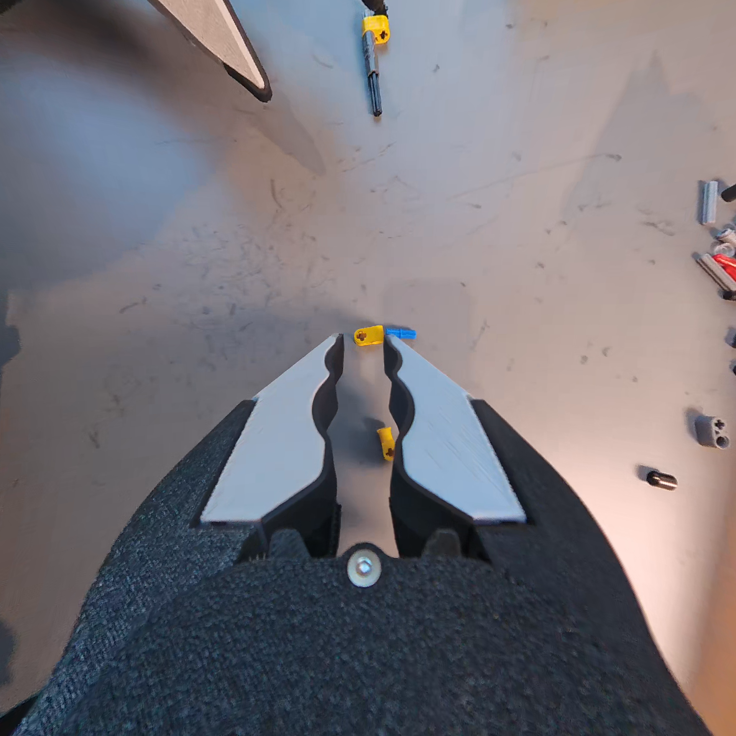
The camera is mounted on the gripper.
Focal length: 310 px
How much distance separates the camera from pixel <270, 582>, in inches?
Approximately 2.0in.
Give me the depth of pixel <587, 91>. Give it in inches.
It's roughly 6.9in from the lens.
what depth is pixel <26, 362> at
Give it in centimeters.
It's 16.1cm away.
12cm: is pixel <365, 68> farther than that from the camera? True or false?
True.
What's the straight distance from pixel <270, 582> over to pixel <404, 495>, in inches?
~1.3in
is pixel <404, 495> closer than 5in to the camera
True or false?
True.
